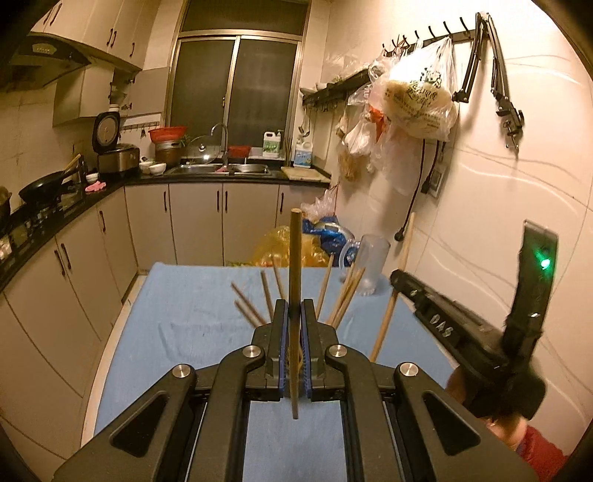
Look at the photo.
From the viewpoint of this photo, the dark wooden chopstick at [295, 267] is 110mm away.
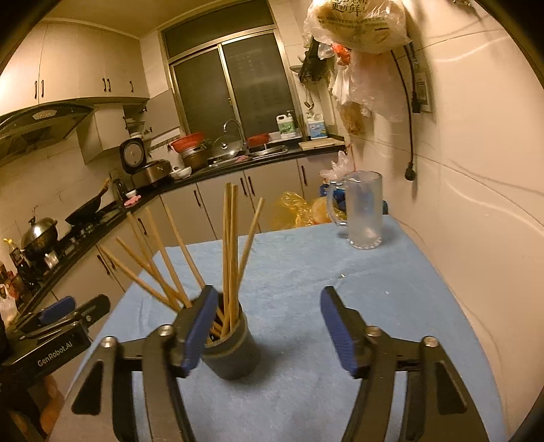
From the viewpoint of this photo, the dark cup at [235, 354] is 205mm away.
